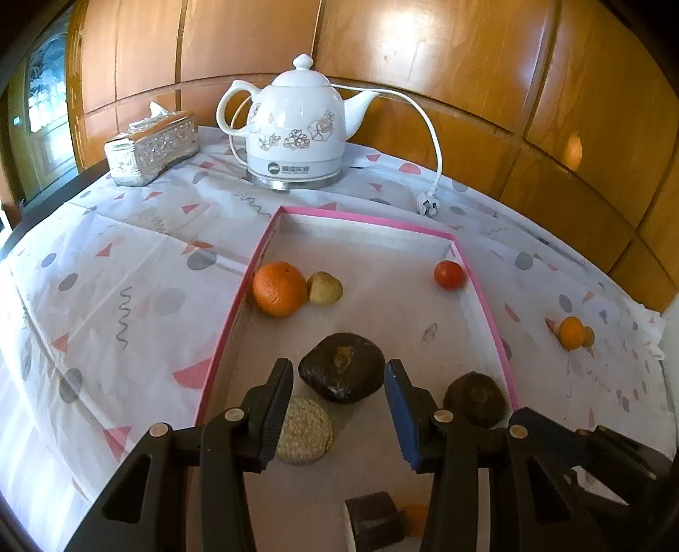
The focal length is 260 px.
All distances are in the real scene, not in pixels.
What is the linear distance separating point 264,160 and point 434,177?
0.270 m

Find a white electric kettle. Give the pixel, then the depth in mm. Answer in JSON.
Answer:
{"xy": [295, 128], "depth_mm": 268}

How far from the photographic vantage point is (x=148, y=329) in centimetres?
16.1

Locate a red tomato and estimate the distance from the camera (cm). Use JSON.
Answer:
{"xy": [449, 274], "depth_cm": 21.4}

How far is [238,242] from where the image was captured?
0.786ft

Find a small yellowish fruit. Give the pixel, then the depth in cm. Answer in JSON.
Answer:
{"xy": [325, 289], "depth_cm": 18.3}

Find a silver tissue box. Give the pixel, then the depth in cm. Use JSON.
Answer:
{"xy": [151, 147], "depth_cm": 29.8}

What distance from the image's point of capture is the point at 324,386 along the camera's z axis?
132 mm

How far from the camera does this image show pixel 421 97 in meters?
0.327

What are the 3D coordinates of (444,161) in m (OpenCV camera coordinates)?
(0.191, -0.237, 0.391)

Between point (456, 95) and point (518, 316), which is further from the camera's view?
point (456, 95)

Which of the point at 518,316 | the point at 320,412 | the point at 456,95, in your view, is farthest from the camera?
the point at 456,95

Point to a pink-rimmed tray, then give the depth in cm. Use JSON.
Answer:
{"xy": [272, 232], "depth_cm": 22.3}

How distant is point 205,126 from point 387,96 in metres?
0.424

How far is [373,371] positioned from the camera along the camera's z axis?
0.138m

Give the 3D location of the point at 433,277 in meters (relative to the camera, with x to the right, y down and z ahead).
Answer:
(0.093, -0.018, 0.241)

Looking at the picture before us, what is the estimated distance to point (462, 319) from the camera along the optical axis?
0.211m

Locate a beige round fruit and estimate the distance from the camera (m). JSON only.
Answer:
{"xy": [304, 429], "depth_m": 0.111}

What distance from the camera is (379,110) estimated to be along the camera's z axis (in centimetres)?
36.4

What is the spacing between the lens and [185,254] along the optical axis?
21.9cm

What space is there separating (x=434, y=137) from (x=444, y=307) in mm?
230

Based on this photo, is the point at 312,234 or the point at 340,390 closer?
the point at 340,390

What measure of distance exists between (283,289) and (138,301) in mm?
136
